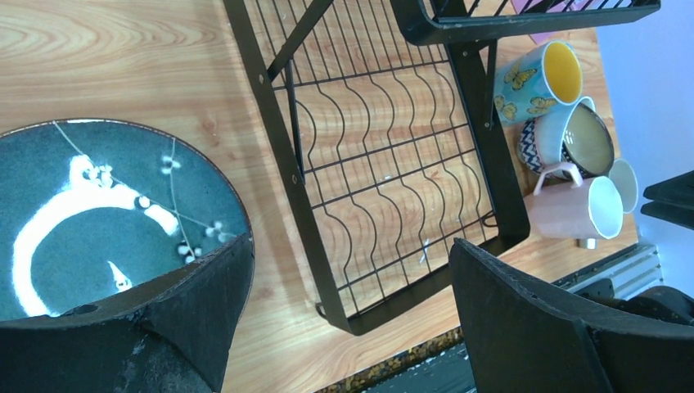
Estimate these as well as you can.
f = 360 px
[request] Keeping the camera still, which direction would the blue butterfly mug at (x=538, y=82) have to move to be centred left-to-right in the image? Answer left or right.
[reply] left
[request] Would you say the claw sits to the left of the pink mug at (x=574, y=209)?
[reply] yes
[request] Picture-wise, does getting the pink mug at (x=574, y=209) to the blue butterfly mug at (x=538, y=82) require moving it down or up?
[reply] up
